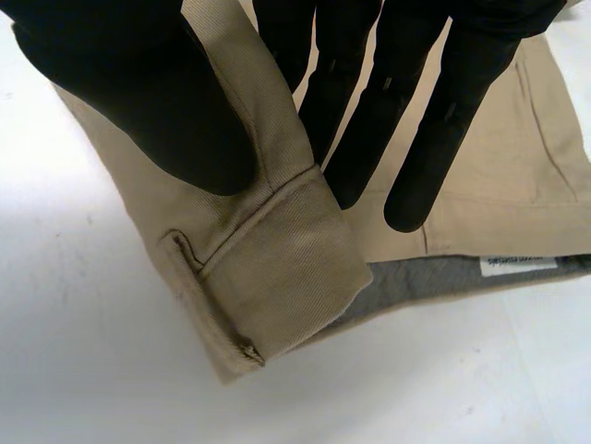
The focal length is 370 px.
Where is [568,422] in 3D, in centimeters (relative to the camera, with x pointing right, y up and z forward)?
(19.3, -14.2, 25.2)

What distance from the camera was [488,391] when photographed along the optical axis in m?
0.246

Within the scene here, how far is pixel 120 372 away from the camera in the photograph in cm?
20.5

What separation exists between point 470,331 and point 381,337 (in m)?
0.068

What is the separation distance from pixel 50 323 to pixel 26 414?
4.8 cm

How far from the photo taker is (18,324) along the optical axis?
0.659 ft

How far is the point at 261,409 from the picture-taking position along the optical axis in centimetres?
21.6

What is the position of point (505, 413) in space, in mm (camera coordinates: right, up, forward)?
(145, -132, 245)

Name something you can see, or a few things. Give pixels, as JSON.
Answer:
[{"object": "small white label", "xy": [519, 265]}]

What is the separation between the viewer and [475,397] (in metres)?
0.243

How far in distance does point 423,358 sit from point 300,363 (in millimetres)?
84

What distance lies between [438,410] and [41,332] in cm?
24.7

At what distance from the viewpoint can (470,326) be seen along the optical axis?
0.253 meters

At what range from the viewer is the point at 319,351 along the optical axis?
22.8 cm

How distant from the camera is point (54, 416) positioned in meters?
0.197
